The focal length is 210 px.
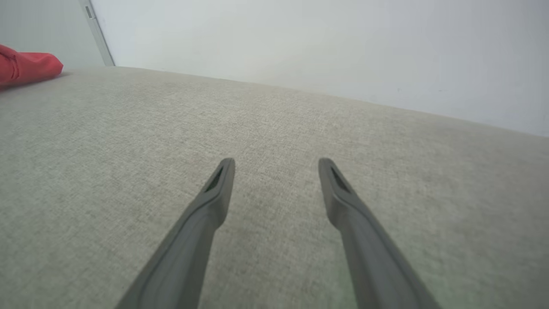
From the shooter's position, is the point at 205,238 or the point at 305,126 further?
the point at 305,126

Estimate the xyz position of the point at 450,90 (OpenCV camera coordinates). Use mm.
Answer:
(320, -113, 368)

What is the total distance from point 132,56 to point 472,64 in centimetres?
92.2

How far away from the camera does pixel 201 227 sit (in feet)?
0.235

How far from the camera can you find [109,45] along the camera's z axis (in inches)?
28.99

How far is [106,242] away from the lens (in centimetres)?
9.4

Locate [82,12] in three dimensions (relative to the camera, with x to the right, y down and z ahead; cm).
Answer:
(-63.2, -46.3, 65.0)

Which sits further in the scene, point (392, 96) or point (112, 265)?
point (392, 96)

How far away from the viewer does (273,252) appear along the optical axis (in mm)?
91

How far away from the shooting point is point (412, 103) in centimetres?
40.6

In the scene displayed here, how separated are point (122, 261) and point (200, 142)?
0.092 metres

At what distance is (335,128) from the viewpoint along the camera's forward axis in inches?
7.18

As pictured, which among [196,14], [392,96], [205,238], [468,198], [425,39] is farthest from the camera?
[196,14]

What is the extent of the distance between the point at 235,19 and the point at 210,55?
12.2 cm

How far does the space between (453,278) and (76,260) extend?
16.0 cm

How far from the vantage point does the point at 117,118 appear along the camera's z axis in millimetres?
194

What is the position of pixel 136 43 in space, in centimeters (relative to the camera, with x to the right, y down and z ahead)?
(-44.9, -35.8, 66.7)

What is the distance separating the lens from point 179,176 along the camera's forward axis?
0.130 meters

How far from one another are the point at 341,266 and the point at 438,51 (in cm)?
42.8

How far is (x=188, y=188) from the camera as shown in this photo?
0.398 ft

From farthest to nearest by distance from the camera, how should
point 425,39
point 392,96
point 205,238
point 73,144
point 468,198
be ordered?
1. point 392,96
2. point 425,39
3. point 73,144
4. point 468,198
5. point 205,238

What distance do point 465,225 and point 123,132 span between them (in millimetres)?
240

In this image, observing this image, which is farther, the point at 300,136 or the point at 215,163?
the point at 300,136
